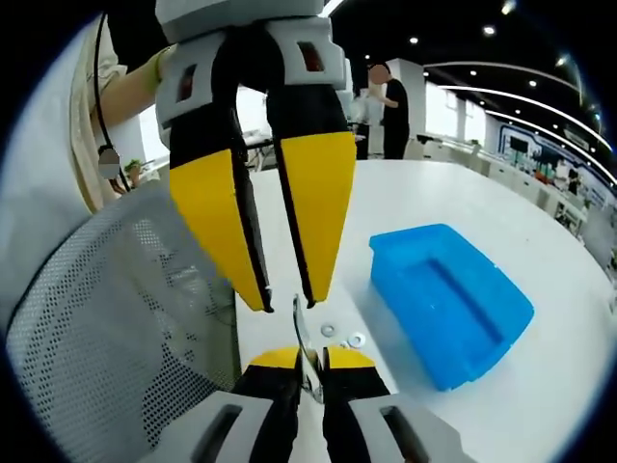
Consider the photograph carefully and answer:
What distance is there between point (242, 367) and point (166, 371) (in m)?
0.08

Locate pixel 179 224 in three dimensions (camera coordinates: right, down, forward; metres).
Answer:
(-0.154, -0.027, 0.202)

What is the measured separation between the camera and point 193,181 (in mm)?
46

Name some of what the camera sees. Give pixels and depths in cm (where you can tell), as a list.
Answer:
- blue container (421,234): 22.0 cm
- washers (328,331): 17.8 cm
- tweezers (300,338)

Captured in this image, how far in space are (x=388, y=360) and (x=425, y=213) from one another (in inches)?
12.71

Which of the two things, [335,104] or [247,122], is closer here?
[335,104]

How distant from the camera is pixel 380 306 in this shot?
19.7 centimetres

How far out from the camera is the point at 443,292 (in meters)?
0.20

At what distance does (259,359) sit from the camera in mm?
82

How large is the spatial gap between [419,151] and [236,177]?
4002mm

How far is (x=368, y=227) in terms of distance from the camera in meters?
0.33

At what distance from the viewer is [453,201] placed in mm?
426

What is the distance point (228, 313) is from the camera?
0.21 metres

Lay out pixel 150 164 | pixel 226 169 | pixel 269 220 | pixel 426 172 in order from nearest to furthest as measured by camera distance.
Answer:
1. pixel 226 169
2. pixel 269 220
3. pixel 426 172
4. pixel 150 164

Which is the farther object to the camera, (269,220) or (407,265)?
(269,220)

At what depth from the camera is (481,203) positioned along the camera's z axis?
425 millimetres

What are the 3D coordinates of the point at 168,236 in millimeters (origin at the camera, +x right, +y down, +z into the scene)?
(-154, -11, 180)

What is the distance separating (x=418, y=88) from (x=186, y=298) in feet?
15.11
